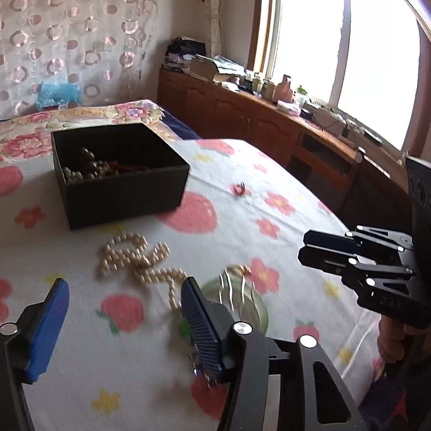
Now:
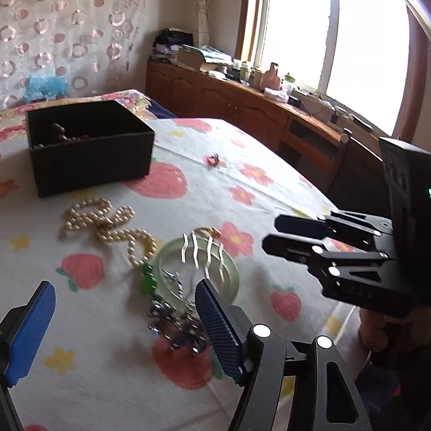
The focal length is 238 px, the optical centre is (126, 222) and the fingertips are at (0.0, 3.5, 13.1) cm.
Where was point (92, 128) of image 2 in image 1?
[121, 154]
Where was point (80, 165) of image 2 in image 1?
[115, 199]
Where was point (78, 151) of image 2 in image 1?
[114, 186]
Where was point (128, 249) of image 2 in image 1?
[168, 292]
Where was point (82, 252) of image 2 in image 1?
[121, 293]
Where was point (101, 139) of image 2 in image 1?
[138, 174]
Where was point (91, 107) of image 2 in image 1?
[119, 130]
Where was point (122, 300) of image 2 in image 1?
[162, 342]
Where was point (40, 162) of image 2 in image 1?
[74, 196]
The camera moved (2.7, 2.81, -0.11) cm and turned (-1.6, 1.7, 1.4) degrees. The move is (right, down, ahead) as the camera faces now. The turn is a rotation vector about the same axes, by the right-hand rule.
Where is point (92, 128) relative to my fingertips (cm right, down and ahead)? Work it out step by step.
Same point in image 1: (121, 154)
Lens distortion: too large to triangulate
Estimated depth ≈ 32.0 cm
Right of the camera ≈ -4.8 cm
Down from the camera ≈ -13.5 cm
Offset = (right, down, depth) − fingertips = (-4.8, -13.5, 32.0) − (0.0, 3.5, 13.1) = (-4.8, -17.0, 18.9) cm
Between the fingers? no
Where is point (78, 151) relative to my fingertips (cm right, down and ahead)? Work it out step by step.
Same point in image 1: (114, 186)
Lens distortion: too large to triangulate
Estimated depth ≈ 21.2 cm
Right of the camera ≈ -4.4 cm
Down from the camera ≈ -6.6 cm
Offset = (right, down, depth) − fingertips = (-4.4, -6.6, 21.2) − (0.0, 3.5, 13.1) = (-4.4, -10.1, 8.1) cm
Between the fingers? no
